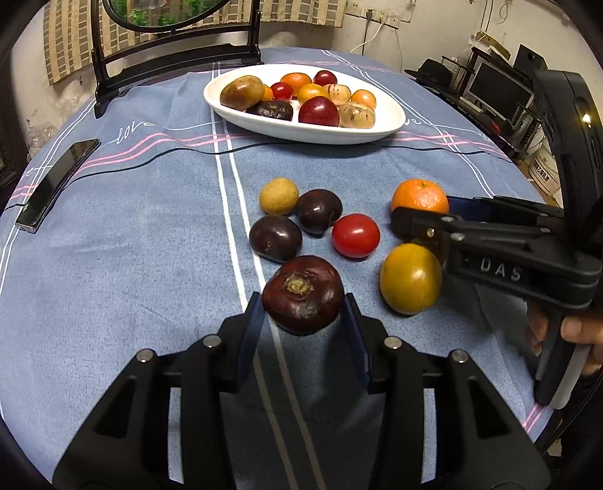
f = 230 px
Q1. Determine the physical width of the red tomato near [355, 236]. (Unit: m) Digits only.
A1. 0.031

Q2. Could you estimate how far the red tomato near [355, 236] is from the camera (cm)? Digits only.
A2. 13.6

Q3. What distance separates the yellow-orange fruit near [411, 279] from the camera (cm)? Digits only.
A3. 10.8

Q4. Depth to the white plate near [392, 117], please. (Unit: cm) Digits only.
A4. 24.8

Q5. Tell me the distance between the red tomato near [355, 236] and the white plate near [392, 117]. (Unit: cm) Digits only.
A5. 20.7

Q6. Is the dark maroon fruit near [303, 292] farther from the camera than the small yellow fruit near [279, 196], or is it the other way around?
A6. small yellow fruit

